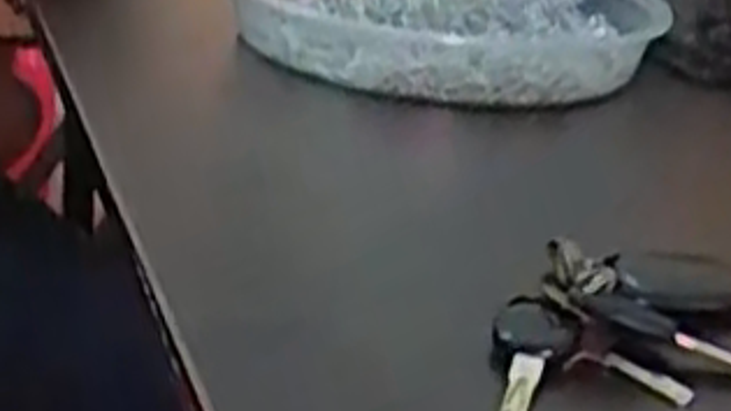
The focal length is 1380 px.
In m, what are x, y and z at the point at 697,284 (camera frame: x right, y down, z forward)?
(0.113, 0.027, 0.467)

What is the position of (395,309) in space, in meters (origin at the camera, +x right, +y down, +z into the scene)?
(0.019, 0.064, 0.848)

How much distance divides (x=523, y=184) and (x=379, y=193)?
0.081 m

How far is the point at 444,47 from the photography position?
67.7cm

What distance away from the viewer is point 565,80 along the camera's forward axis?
2.273 ft

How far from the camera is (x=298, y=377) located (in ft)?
2.909

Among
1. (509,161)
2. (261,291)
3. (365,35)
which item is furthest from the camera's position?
(261,291)

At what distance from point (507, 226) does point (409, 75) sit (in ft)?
0.489

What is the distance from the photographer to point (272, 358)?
87.5 cm

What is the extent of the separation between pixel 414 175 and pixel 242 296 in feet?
0.498

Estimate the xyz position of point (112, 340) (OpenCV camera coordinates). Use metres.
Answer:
(-0.165, 0.088, 0.911)

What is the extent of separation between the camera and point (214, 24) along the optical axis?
1353mm

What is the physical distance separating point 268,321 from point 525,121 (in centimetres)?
22.7

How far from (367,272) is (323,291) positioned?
0.031 m

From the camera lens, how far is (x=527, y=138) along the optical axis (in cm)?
73.7

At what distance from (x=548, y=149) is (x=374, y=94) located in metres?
0.118

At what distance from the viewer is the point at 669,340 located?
43.0cm

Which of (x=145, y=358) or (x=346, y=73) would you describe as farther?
(x=145, y=358)

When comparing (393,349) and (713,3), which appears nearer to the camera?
(713,3)

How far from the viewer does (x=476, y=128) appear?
2.375 ft

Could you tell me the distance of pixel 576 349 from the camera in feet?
1.397

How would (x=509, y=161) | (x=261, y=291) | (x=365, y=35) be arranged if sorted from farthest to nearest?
(x=261, y=291) > (x=509, y=161) > (x=365, y=35)

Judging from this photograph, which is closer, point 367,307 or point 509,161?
point 509,161
